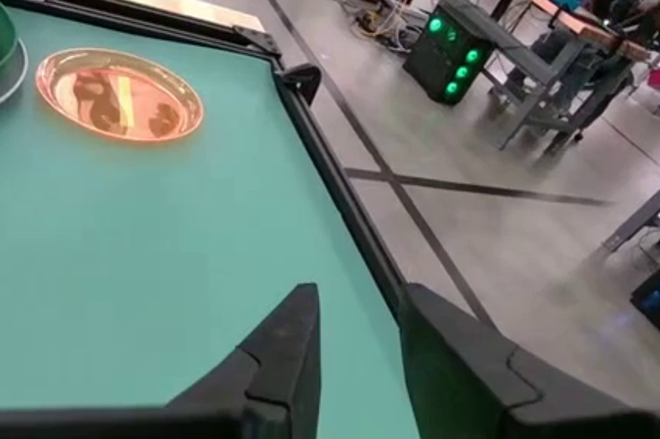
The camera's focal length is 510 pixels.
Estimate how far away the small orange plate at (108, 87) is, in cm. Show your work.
Actual size ≈ 16.0 cm
Opposite edges: (38, 69), (200, 123)
Size in pixels = √((200 − 38)² + (123 − 69)²) = 171 px
Depth = focal length × actual size ÷ size in pixels = 510 × 16.0 ÷ 171 = 47.7 cm
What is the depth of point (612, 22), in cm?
320.9
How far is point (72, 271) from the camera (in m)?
0.34
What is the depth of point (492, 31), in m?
3.38
